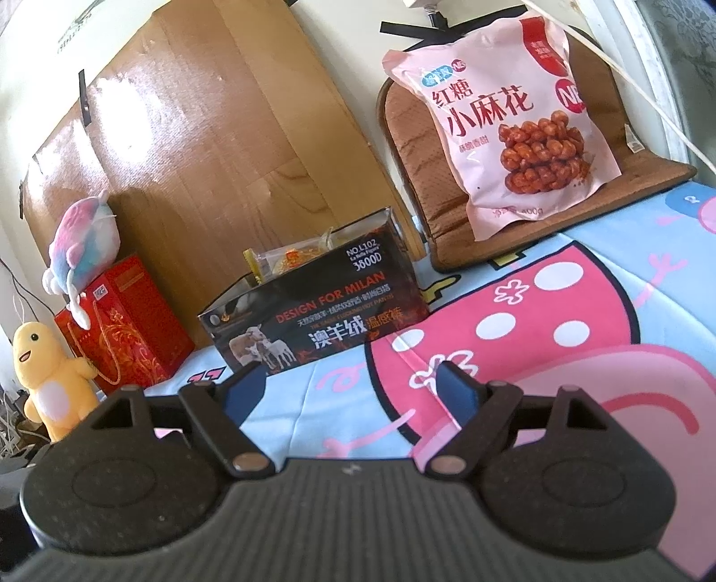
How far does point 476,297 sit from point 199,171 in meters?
0.396

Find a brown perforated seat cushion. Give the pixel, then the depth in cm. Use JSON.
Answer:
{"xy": [416, 148], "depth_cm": 37.8}

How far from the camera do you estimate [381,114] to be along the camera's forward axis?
37.2cm

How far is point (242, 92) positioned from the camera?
0.361 metres

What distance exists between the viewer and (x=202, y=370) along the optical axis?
1.294 ft

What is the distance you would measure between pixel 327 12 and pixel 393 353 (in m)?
0.423

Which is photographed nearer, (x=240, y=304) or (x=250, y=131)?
(x=240, y=304)

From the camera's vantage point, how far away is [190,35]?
12.84 inches

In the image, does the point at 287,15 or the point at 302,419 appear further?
the point at 287,15

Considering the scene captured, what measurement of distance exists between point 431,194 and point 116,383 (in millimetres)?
564

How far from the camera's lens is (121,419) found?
2.71 inches

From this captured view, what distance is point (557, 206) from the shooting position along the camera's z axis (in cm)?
29.3

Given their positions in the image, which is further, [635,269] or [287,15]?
[287,15]

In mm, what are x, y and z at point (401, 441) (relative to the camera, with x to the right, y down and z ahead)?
(26, 80, 159)

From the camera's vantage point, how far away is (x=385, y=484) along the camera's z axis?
53 mm

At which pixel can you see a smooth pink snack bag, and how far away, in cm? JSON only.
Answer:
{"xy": [501, 117], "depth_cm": 26.9}

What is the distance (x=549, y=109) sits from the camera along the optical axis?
253 mm

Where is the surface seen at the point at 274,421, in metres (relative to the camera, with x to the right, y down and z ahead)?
(-0.057, 0.098, 0.227)

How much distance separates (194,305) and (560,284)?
51.5 cm
